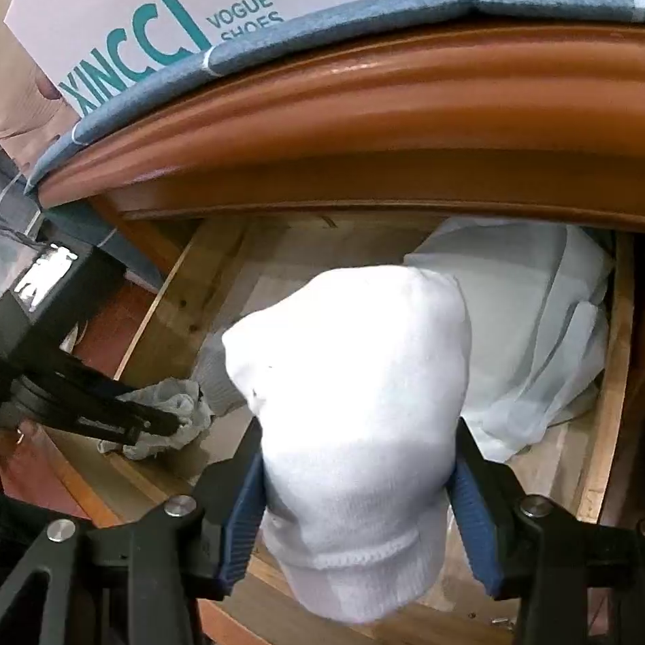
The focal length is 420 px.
### I'm curious how wide the white garment at (x=350, y=373) is.
1: 206 mm
2: 99 mm
3: 48 mm
4: 23 mm
3: 48 mm

### From the camera, how far is the white garment at (x=350, y=373)?
1: 163 mm
2: 95 mm
2: 95 mm

